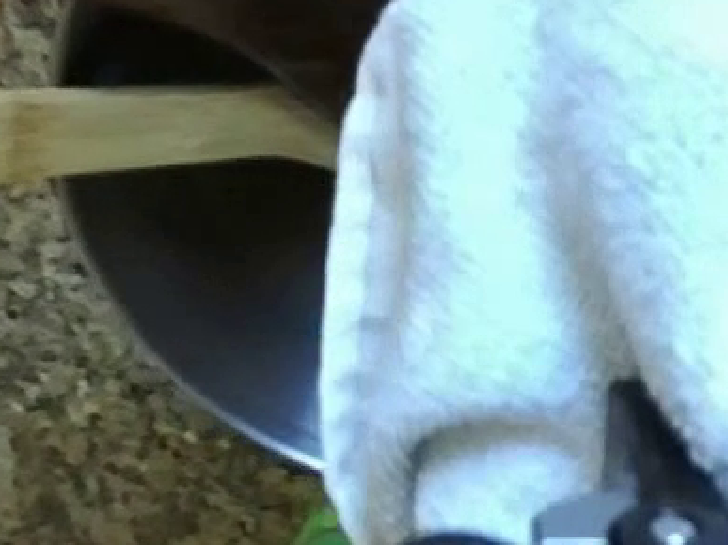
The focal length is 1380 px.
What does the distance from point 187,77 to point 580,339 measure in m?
0.247

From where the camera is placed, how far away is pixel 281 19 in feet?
1.219

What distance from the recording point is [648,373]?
0.458 ft

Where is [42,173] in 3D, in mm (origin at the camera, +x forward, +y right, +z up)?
(359, -82, 25)

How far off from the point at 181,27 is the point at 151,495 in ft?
0.965

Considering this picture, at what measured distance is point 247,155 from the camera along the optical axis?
0.391 meters

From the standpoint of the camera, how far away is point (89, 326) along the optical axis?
560 millimetres

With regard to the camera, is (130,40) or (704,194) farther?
(130,40)

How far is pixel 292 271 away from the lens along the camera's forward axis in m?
0.428

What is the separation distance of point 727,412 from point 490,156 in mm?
40

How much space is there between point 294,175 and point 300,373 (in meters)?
0.064

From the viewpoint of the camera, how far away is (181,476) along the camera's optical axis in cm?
59.1

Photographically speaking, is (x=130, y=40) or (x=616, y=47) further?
(x=130, y=40)

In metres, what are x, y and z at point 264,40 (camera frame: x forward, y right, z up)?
(0.371, -0.026, 0.062)

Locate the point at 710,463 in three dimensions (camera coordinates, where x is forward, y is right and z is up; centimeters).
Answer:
(13.5, 3.5, -1.9)

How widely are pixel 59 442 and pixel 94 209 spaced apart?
9.31 inches

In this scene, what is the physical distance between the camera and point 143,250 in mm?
396

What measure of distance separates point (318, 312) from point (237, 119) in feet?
0.242

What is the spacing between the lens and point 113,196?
0.392m

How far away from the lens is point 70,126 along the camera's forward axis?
359mm
